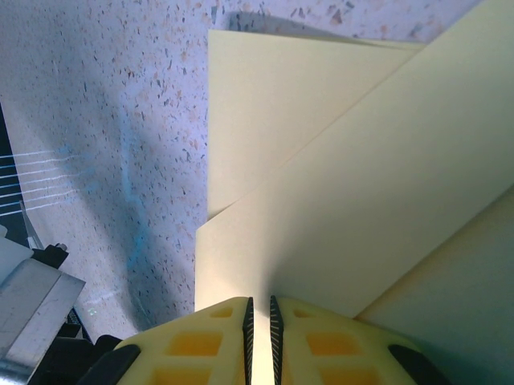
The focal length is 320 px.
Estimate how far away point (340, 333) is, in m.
0.07
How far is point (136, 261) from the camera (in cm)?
18.1
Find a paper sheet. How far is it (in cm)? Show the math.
Position in the image: (389, 180)
Edge pixels: (330, 126), (430, 250)
Apparent span = √((430 - 330)² + (250 - 126)²) = 159 px
True span ≈ 3.1 cm
Depth = focal length · true span / apparent span = 320 · 3.1 / 159 = 6.2 cm
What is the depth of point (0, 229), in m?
0.12
